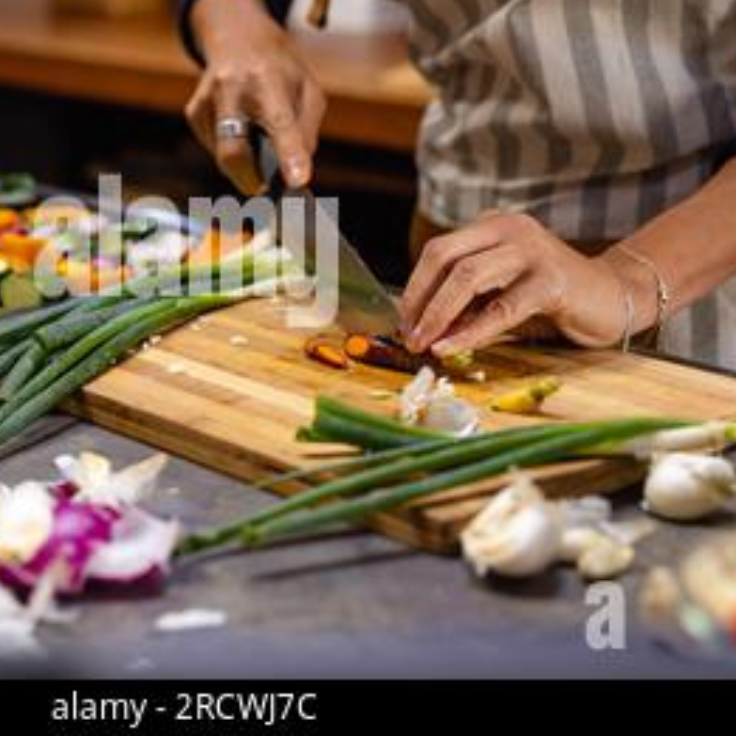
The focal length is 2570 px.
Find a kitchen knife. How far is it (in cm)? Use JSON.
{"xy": [328, 232], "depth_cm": 166.2}
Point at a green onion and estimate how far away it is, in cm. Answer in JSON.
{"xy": [458, 477], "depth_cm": 133.8}
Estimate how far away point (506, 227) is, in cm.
156.6
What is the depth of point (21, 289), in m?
1.750
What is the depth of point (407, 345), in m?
1.578
